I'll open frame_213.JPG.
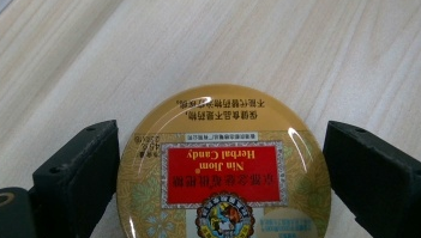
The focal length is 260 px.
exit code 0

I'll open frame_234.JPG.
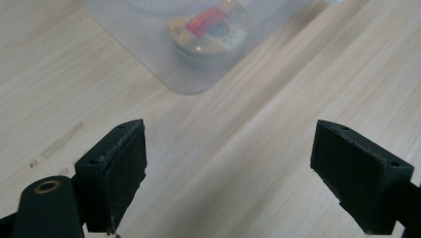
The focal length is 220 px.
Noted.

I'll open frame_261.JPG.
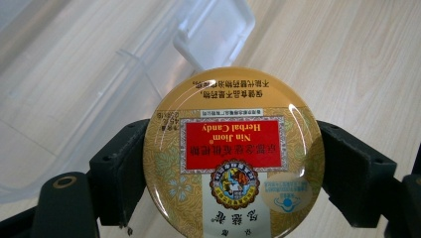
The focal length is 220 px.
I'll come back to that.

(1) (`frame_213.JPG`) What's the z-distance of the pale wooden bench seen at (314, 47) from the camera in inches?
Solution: 5 in.
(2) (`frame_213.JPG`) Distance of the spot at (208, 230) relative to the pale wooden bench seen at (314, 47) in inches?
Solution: Straight line: 4 in.
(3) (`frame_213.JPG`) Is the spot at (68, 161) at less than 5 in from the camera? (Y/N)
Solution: Y
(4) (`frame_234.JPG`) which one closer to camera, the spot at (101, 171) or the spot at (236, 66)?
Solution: The spot at (101, 171) is nearer the lens.
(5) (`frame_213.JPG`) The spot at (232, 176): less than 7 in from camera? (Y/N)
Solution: Y
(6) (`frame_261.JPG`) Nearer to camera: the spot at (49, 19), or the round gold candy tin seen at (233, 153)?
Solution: The round gold candy tin seen at (233, 153) is nearer the lens.
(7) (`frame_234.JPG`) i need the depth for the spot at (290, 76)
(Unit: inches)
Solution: The spot at (290, 76) sits about 8 in away.
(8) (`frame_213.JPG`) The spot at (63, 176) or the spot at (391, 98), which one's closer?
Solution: The spot at (63, 176) is nearer the lens.
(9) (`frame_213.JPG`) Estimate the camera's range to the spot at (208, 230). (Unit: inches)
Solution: Maybe 3 in.
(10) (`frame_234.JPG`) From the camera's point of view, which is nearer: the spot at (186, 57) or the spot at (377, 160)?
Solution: Should be the spot at (377, 160).
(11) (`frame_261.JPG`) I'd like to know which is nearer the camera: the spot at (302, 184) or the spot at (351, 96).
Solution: the spot at (302, 184)
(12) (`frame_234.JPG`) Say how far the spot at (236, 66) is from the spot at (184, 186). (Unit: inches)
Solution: About 5 in.
